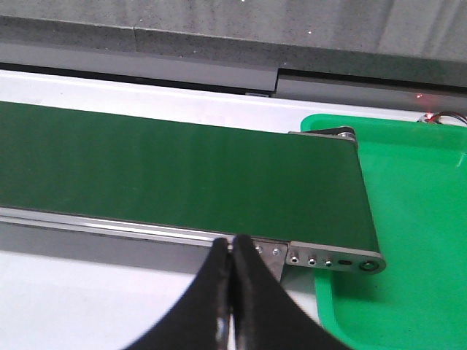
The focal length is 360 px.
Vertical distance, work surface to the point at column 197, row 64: 4cm.
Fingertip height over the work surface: 22cm.
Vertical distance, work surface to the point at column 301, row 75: 4cm.
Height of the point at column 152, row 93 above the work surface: 0cm.
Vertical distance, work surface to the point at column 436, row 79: 6cm.
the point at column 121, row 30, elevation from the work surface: 9cm.
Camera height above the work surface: 32cm.
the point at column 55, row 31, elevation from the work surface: 8cm.
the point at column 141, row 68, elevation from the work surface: 3cm.
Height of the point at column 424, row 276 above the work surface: 0cm.
